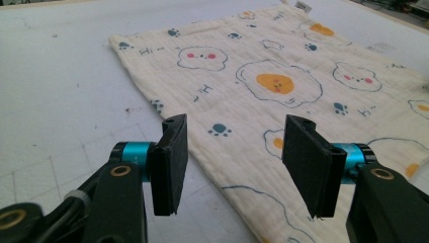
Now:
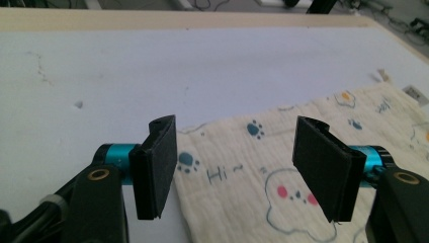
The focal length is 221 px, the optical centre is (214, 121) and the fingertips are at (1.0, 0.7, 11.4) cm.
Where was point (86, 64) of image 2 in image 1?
[56, 19]
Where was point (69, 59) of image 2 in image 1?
[44, 18]
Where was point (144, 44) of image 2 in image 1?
[95, 7]
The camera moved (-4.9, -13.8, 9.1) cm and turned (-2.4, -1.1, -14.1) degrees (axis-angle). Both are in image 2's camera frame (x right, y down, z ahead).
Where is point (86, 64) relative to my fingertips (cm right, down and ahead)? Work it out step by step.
Same point in image 1: (56, 19)
Lens distortion: small
Without the rotation = (56, 19) rotated by (2.4, 1.1, 14.1) degrees = (90, -27)
Shift in y = -27 − 64 = -91 px
Pixels from centre = -27 − 121 = -148 px
Depth = (focal length × move down − pixels from centre × move ahead) / shift = (221 × (-13.8) − (-148) × 9.1) / (-91) = (-3049.8 − (-1346.8)) / (-91) = -1703 / (-91) = 18.7 cm
Right of the camera ≈ -11.0 cm
Down from the camera ≈ -4.9 cm
Offset = (right, down, depth) − fingertips = (-11.0, -4.9, 18.7) − (1.0, 0.7, 11.4) = (-12.0, -5.6, 7.3) cm
Between the fingers? no
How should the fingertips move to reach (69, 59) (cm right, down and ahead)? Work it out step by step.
Same point in image 1: (44, 18)
Lens distortion: small
Without the rotation = (44, 18) rotated by (2.4, 1.1, 14.1) degrees = (78, -31)
Shift in y = -31 − 59 = -90 px
Pixels from centre = -31 − 121 = -152 px
Depth = (focal length × move down − pixels from centre × move ahead) / shift = (221 × (-13.8) − (-152) × 9.1) / (-90) = (-3049.8 − (-1383.2)) / (-90) = -1666.6 / (-90) = 18.5 cm
Right of the camera ≈ -12.3 cm
Down from the camera ≈ -5.3 cm
Offset = (right, down, depth) − fingertips = (-12.3, -5.3, 18.5) − (1.0, 0.7, 11.4) = (-13.3, -6.0, 7.1) cm
Between the fingers? no
